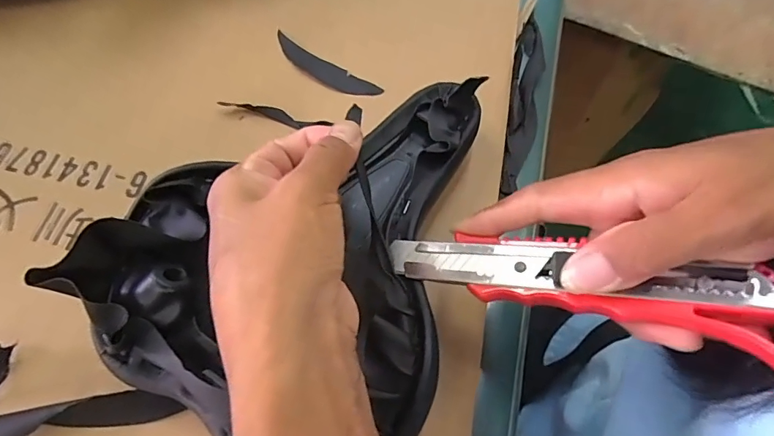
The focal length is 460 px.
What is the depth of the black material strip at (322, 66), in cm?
34.4
